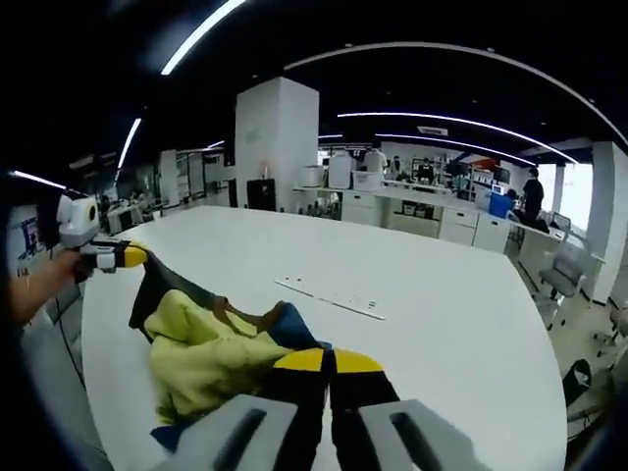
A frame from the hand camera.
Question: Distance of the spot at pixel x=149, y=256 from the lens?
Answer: 22 cm

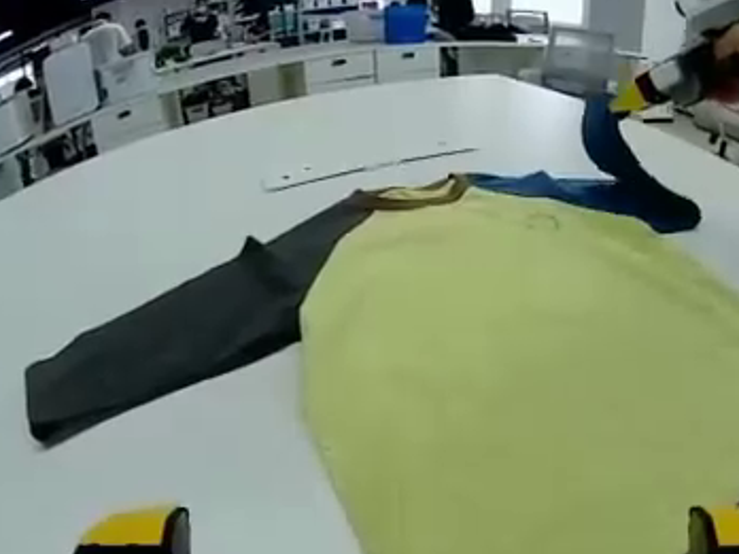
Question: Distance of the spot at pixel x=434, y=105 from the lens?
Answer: 86 cm

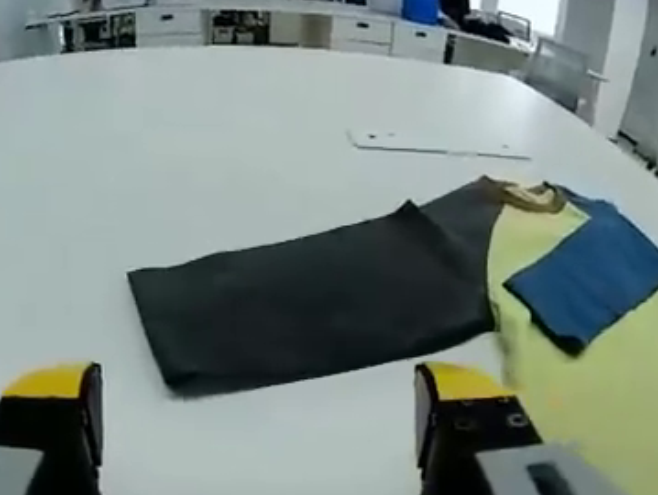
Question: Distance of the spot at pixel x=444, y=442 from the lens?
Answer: 8 cm

